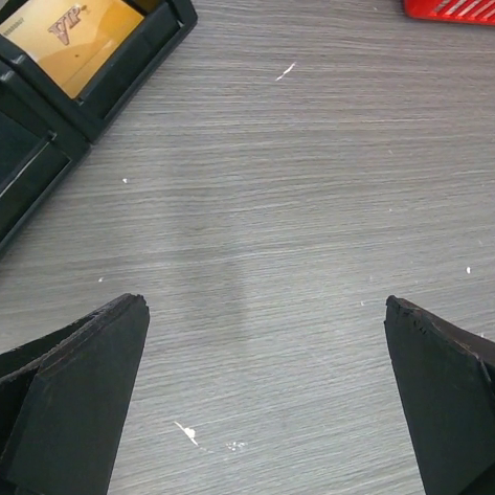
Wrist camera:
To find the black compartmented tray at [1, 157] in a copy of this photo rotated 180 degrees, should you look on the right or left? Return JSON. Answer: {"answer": "right"}
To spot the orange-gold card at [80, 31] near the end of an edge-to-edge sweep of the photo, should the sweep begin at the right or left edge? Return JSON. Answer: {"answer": "right"}
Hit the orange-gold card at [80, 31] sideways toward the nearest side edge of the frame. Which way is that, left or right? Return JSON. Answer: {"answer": "left"}
